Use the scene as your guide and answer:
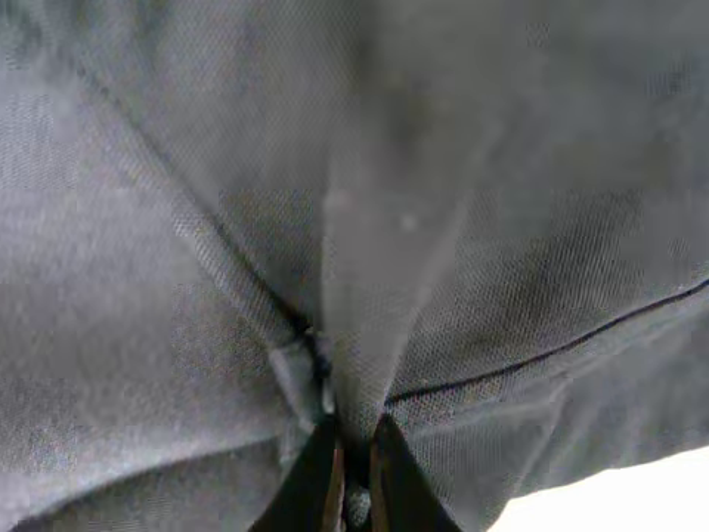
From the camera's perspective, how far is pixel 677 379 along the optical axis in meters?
0.142

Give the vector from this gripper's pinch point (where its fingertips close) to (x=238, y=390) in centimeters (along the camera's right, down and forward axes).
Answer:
(-2.7, -0.5, 1.5)

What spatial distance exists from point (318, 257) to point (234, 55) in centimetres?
4.5

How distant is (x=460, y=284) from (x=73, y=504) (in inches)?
4.27

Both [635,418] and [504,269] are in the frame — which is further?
[635,418]

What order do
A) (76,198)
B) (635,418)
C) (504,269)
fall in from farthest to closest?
(635,418), (504,269), (76,198)

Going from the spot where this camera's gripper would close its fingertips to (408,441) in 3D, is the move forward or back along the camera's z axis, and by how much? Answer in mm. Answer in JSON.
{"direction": "forward", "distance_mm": 29}

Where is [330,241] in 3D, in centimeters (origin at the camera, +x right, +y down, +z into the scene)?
(-0.6, -0.6, 10.9)

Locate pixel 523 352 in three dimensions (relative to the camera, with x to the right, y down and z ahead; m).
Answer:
(0.044, 0.022, 0.123)

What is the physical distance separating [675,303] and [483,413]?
6.2 cm

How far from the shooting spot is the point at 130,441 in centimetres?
10.7

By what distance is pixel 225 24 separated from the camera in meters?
0.093

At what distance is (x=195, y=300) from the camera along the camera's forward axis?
4.17 inches

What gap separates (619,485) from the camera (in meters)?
0.159

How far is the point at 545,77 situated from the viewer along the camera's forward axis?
0.348ft

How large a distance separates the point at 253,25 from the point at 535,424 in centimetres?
12.2

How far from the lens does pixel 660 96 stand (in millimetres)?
114

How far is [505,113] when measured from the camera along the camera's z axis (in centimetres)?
10.7

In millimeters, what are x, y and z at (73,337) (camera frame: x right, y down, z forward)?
(-60, 15, 102)

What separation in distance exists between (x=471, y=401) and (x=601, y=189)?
0.207 ft

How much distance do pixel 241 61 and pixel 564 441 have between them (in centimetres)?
13.3

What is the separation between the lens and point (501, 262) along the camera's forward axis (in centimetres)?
12.0

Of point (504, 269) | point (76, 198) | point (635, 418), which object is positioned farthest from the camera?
point (635, 418)

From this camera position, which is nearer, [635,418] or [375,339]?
[375,339]

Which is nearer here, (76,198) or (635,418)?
(76,198)

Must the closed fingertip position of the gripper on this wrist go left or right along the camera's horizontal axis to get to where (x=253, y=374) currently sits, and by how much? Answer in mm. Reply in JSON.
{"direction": "left", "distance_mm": 24}

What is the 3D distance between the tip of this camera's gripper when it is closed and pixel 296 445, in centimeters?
2.9
